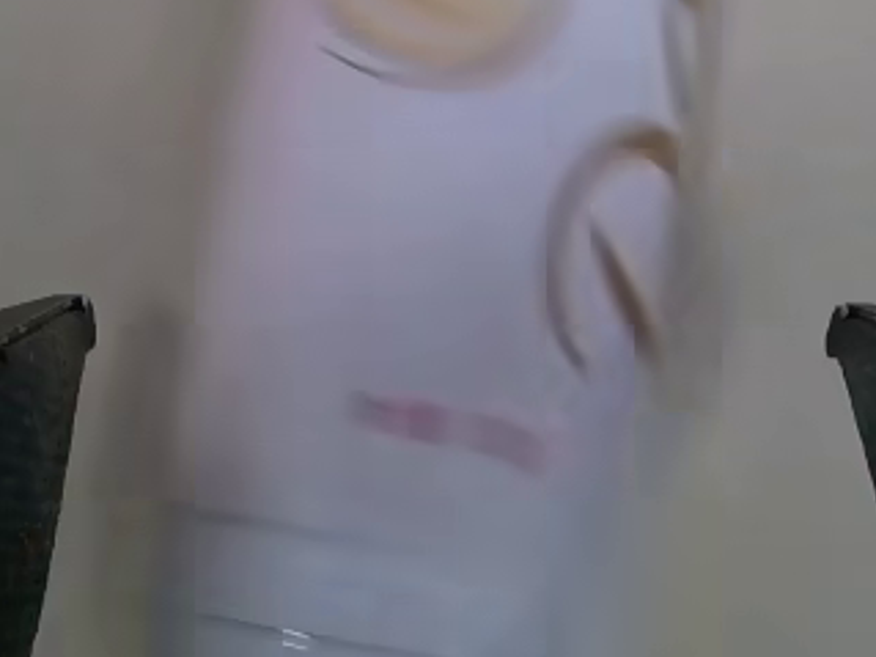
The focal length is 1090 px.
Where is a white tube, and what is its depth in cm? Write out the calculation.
Location: (435, 279)
Opposite edges: (234, 113), (679, 187)
Span in the image = sqrt((679 - 234)**2 + (187 - 113)**2) = 451 px
Physical span ~ 4.6 cm
Depth = focal length * physical span / span in the image = 1090 * 4.6 / 451 = 11.1 cm
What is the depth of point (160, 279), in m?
0.111
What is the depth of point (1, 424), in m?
0.078
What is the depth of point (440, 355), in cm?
10.1
